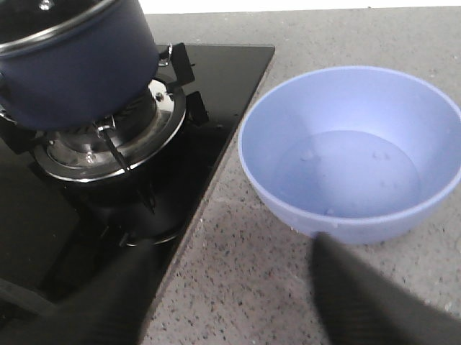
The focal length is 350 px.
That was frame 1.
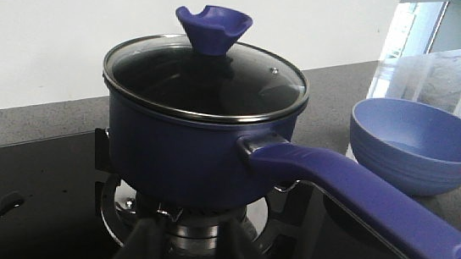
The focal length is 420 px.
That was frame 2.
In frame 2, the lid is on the left.
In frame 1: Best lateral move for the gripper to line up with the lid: left.
